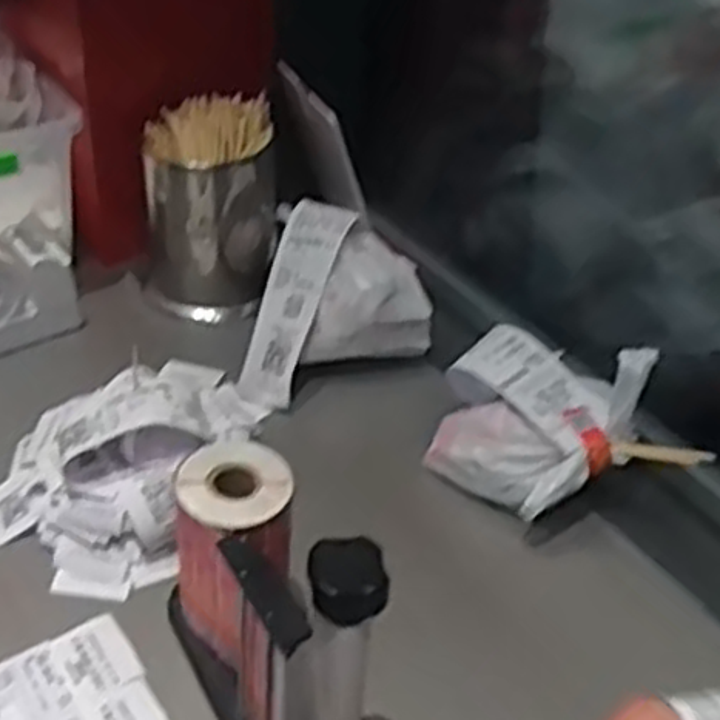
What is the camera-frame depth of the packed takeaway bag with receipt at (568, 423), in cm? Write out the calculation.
Opposite edges: (423, 455), (713, 455)
Physical size across the view ~ 21.4 cm
Size in the image = 713 - 423 = 290 px
Focal length ~ 990 px
Depth = focal length * physical size / size in the image = 990 * 21.4 / 290 = 73.1 cm
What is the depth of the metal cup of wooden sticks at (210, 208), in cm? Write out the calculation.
Opposite edges: (207, 94), (213, 324)
Physical size across the view ~ 22.7 cm
Size in the image = sqrt((213 - 207)**2 + (324 - 94)**2) = 230 px
Depth = focal length * physical size / size in the image = 990 * 22.7 / 230 = 97.7 cm
